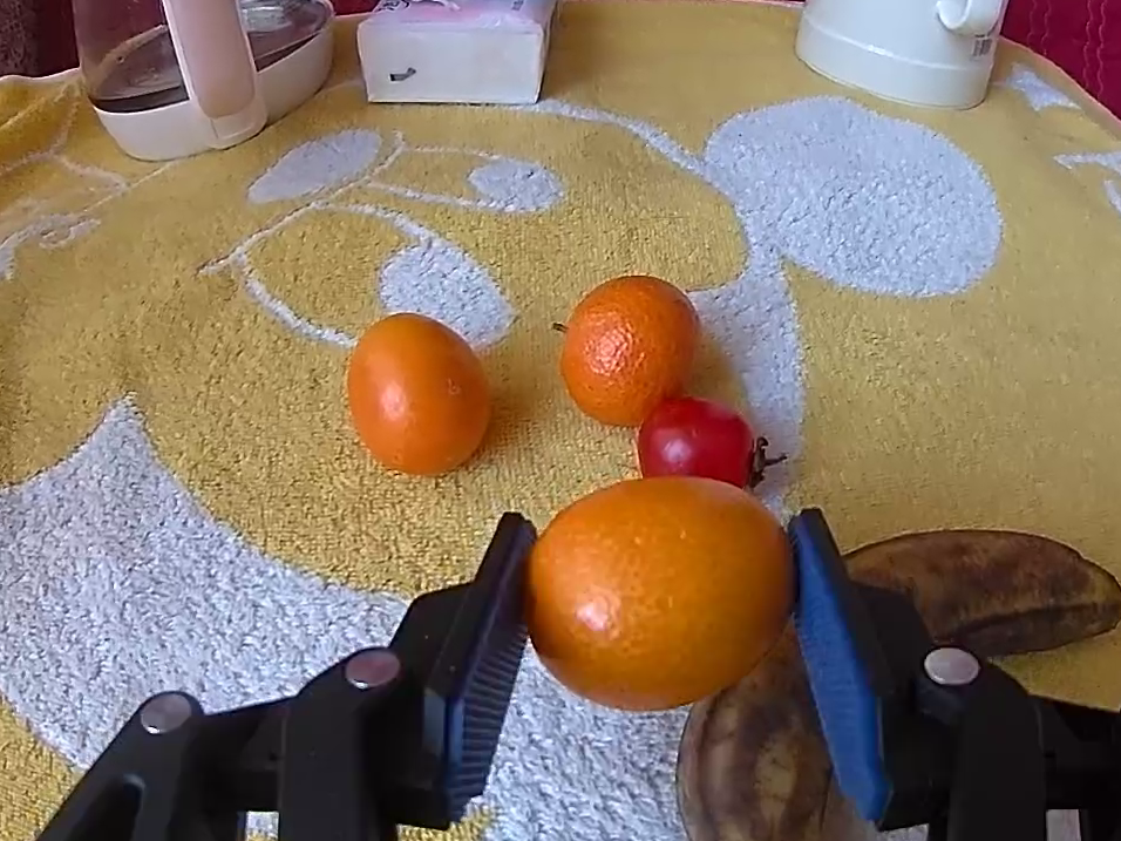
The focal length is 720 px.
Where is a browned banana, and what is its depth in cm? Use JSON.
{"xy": [992, 585], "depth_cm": 13.7}
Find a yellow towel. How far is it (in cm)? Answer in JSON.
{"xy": [141, 569], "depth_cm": 14.5}
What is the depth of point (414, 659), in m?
0.08
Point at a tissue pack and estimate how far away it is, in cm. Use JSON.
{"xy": [459, 29], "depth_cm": 30.7}
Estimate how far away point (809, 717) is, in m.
0.12
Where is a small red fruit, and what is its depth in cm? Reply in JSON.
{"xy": [693, 442], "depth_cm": 16.7}
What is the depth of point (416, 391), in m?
0.16
